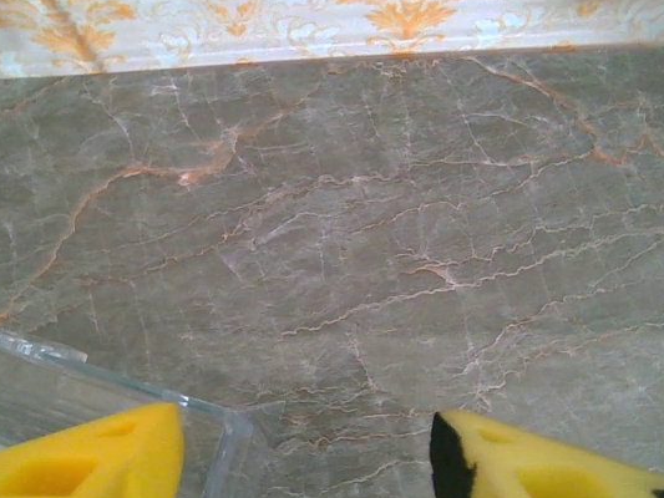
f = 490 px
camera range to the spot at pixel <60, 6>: 19.4 centimetres
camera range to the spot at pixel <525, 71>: 22.1 centimetres
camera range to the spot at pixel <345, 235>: 20.1 centimetres
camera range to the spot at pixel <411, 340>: 18.9 centimetres
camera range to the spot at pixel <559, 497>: 7.2 centimetres
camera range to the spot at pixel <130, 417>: 8.3 centimetres
